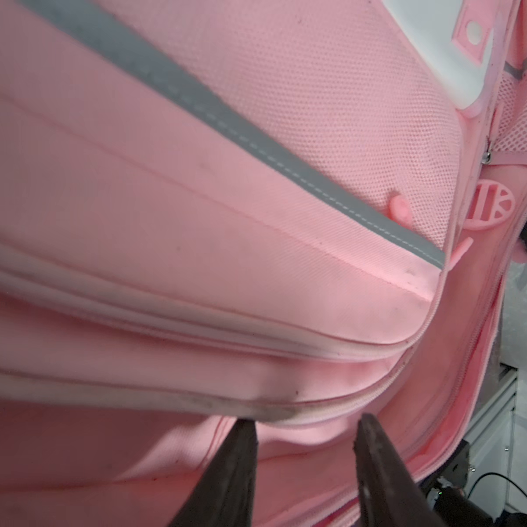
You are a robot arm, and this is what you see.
The grey reflective strip at (102, 31) lies to the gripper's left.
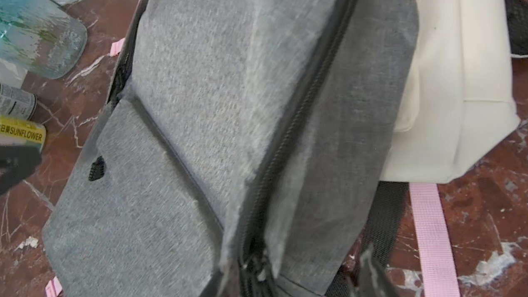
The grey backpack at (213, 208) lies to the gripper's left.
